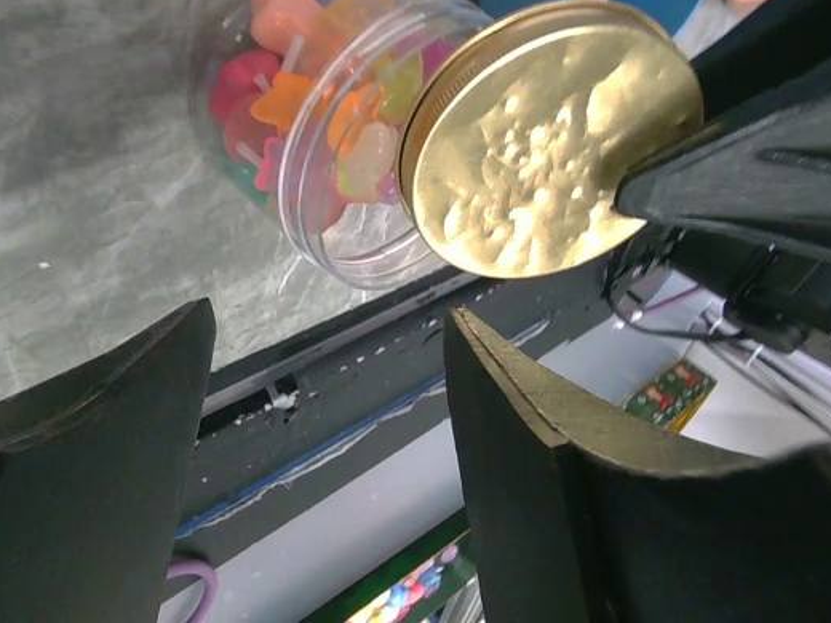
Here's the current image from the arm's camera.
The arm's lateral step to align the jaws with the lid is 5.0 cm to the right.
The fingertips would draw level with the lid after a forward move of 4.0 cm.
